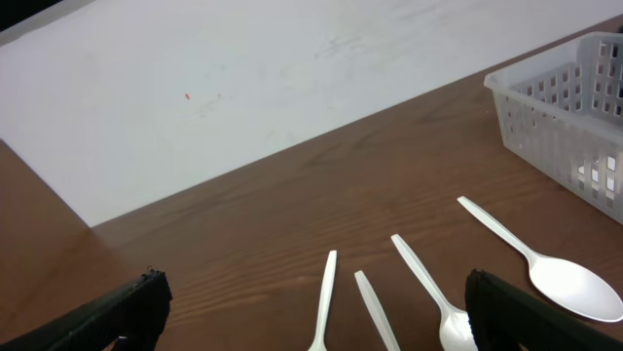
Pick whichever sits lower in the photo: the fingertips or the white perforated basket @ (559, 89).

the fingertips

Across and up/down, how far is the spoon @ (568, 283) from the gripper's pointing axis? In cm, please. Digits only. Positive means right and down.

18.0, 9.3

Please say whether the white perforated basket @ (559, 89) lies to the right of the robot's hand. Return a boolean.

true

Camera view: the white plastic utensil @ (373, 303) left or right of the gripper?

right

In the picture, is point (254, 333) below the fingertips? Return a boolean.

true

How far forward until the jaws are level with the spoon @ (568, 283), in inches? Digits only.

3.7

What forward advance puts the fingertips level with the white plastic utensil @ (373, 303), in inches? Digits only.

5.0

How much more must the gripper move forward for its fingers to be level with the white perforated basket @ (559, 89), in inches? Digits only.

11.4

